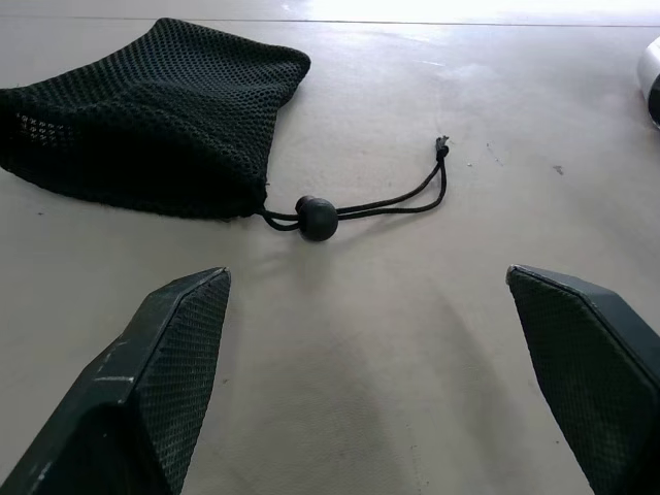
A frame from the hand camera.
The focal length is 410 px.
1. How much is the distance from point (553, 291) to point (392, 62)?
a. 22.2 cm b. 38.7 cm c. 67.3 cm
a.
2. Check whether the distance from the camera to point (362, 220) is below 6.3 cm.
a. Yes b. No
b.
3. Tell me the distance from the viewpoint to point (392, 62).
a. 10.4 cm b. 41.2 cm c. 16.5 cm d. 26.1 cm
d.
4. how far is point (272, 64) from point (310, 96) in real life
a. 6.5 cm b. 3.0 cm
b.
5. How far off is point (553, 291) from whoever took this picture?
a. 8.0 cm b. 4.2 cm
a.
